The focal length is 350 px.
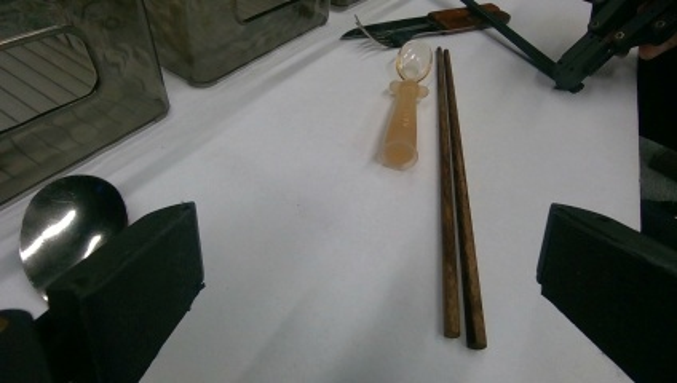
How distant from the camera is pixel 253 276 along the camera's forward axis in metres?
0.146

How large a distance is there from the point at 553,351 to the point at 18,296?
0.211 metres

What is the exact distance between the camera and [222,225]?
159 millimetres

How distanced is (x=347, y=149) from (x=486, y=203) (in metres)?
0.085

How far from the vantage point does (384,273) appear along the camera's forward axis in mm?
157

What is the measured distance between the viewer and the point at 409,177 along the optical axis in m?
0.198

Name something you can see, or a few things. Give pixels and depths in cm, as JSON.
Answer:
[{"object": "metal spoon", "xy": [72, 222], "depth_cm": 13.2}, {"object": "small translucent orange spoon", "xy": [404, 120], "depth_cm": 20.7}]

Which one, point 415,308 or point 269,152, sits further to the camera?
point 269,152

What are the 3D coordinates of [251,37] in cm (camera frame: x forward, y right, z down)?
(23.0, -5.8, -10.3)

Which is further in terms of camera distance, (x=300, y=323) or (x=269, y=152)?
(x=269, y=152)

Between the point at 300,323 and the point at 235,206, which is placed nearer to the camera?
the point at 300,323

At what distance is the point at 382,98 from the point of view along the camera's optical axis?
9.64 inches

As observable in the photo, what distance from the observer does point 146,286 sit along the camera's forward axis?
0.213ft

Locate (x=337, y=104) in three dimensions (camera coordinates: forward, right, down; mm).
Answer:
(231, -1, -58)

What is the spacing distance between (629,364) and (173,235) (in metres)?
0.094

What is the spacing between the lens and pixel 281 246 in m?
0.157

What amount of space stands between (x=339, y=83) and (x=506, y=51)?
0.185 meters

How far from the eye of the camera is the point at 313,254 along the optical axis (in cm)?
15.7
